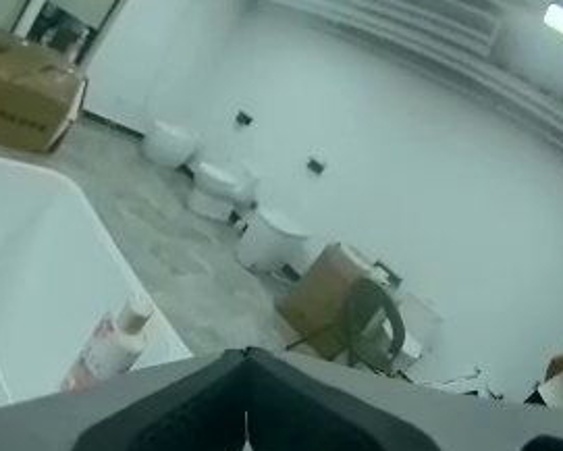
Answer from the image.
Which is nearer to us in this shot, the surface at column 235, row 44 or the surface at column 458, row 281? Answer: surface at column 458, row 281
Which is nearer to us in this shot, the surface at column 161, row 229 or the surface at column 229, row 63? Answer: surface at column 161, row 229
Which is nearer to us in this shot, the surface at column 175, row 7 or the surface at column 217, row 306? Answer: surface at column 217, row 306
